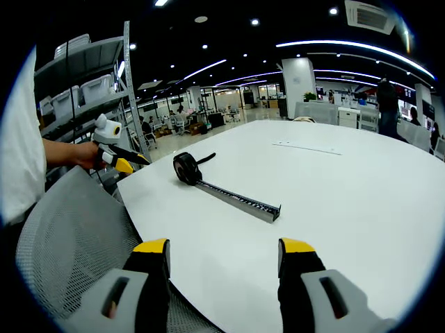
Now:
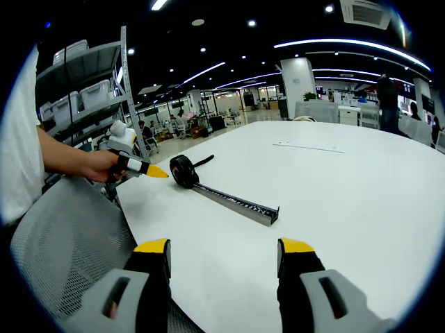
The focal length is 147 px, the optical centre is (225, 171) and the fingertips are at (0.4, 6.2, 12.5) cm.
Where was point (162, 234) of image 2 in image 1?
[163, 233]
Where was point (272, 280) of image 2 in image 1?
[272, 280]
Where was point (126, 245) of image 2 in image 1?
[129, 240]
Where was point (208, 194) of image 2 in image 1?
[211, 191]
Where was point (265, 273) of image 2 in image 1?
[265, 273]
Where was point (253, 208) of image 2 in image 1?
[256, 206]
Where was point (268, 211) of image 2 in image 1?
[270, 209]
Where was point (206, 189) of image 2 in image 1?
[210, 187]
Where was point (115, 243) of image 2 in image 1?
[119, 239]
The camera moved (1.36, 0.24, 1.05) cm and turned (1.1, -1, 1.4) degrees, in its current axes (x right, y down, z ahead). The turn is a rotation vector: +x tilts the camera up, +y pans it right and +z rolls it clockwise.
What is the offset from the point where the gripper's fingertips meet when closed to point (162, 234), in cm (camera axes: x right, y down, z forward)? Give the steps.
Match in image 1: (163, 233)
Lens distortion: too large to triangulate
Estimated depth ≈ 24.7 cm
Right of the camera ≈ -12.1 cm
Down from the camera ≈ 12.3 cm
Offset = (right, down, depth) - fingertips = (-12.1, 12.3, 24.7) - (0.4, 6.2, 12.5) = (-12.5, 6.1, 12.2) cm
Between the fingers? no
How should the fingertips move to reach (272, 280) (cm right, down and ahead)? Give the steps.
Match in image 1: (272, 280)
Lens distortion: too large to triangulate
Estimated depth ≈ 13.7 cm
Right of the camera ≈ 5.8 cm
Down from the camera ≈ 13.4 cm
Offset = (right, down, depth) - fingertips = (5.8, 13.4, 13.7) - (0.4, 6.2, 12.5) = (5.4, 7.2, 1.2) cm
Between the fingers? no
